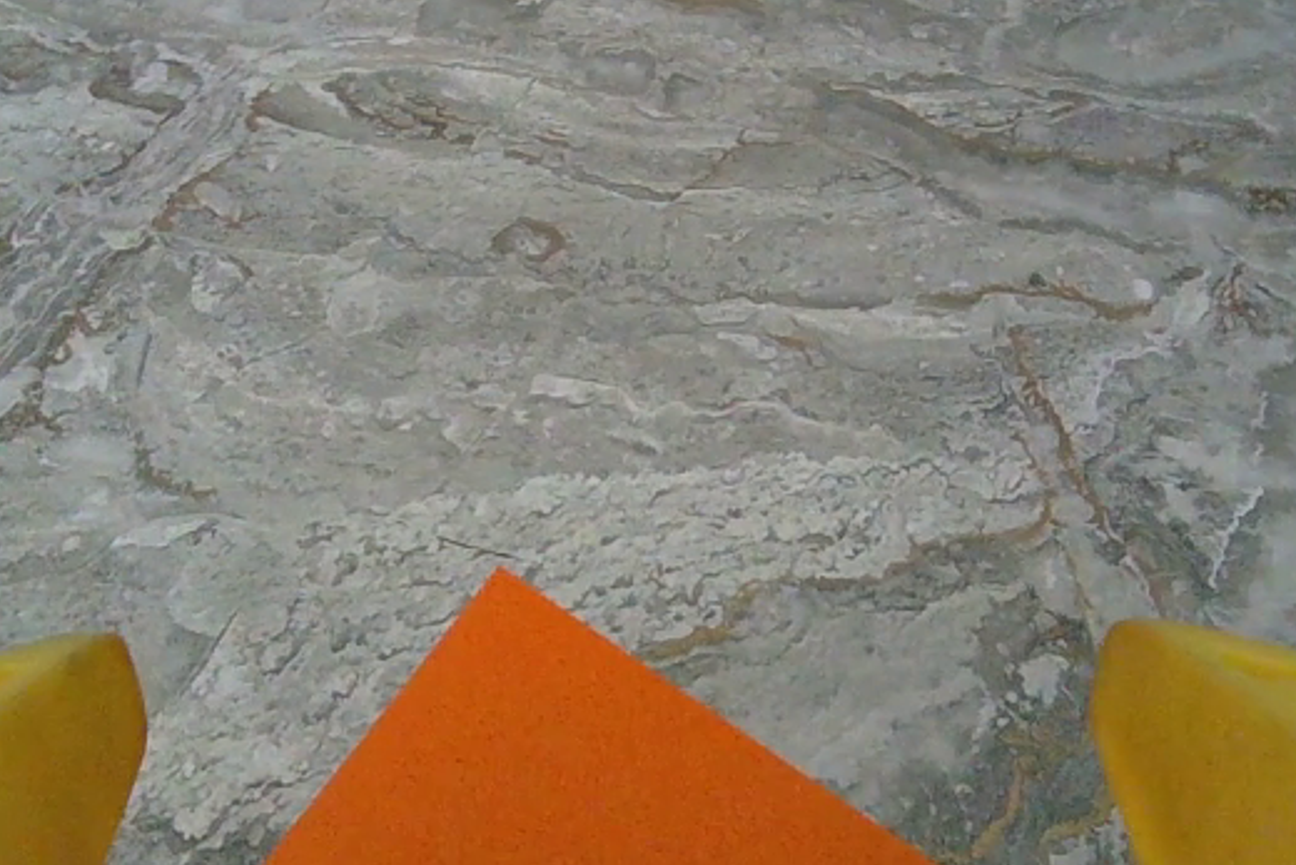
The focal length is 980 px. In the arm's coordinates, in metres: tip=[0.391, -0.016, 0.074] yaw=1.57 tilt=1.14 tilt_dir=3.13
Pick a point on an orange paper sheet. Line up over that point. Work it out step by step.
Orange paper sheet: pixel (537, 769)
Spot straight below the gripper: (614, 812)
Offset right in the image ~ -0.011 m
Offset up in the image ~ 0.006 m
Image right, in the arm's axes = (cos(yaw), sin(yaw)) = (cos(1.57), sin(1.57)) = (0.001, 1.000)
Image up, in the arm's axes = (-sin(yaw), cos(yaw)) = (-1.000, 0.001)
Move = offset right * image right + offset up * image up = -0.011 * (0.001, 1.000) + 0.006 * (-1.000, 0.001) = (-0.006, -0.011) m
New position = tip + move = (0.391, -0.016) + (-0.006, -0.011) = (0.385, -0.027) m
Distance to move = sqrt((-0.006)**2 + (-0.011)**2) = 0.013 m
Lined up already (within 0.02 m)? 0.013 < 0.02, so yes
